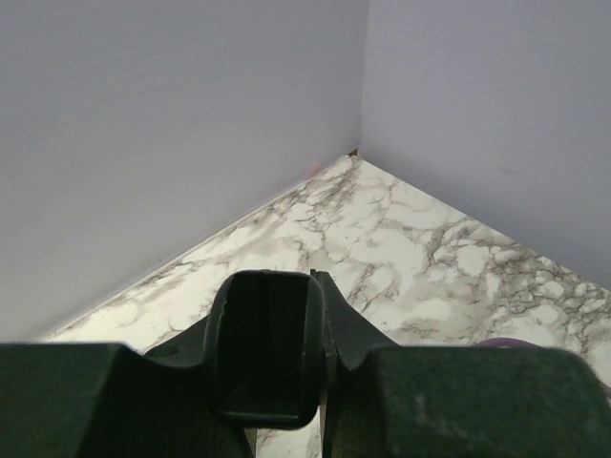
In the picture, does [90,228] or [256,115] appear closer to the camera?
[90,228]

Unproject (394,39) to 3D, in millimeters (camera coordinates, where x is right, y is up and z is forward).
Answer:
(121, 274, 524)

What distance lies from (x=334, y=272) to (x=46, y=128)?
33.8 centimetres

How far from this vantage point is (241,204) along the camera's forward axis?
0.550m

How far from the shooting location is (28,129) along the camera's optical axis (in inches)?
12.69

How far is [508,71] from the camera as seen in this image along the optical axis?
43.7 centimetres

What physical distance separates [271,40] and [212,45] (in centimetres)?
8.2

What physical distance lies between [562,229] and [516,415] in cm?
54.6

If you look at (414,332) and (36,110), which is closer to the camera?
(36,110)

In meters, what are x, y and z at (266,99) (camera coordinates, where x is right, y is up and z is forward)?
(-0.055, 0.175, 0.488)

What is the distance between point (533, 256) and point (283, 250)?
1.084ft

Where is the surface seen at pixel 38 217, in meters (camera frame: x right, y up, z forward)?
(-0.266, 0.016, 0.364)

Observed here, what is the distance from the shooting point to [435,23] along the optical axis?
47.1 centimetres

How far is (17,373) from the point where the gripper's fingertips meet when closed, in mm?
119

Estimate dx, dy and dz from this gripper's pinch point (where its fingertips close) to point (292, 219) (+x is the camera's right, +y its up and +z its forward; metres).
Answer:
(-0.017, 0.039, 0.401)

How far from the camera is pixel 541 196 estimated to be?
47.8 centimetres

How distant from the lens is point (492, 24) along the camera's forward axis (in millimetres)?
425

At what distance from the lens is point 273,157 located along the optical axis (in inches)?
21.66

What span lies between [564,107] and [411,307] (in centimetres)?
28.2

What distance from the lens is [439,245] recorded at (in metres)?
0.506

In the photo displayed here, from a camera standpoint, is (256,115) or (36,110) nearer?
(36,110)

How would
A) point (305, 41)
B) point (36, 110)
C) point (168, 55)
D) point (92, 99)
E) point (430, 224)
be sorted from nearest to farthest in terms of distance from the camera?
point (36, 110) < point (92, 99) < point (168, 55) < point (305, 41) < point (430, 224)

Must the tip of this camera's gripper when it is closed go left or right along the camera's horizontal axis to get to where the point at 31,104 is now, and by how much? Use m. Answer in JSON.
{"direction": "left", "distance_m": 0.229}

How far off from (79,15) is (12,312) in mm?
306

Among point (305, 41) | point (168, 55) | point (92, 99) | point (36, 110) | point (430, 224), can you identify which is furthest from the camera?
point (430, 224)

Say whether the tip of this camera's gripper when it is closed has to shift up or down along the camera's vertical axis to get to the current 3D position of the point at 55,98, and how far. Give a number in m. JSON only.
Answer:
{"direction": "up", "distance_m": 0.137}

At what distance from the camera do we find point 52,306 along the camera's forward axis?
42.3 centimetres
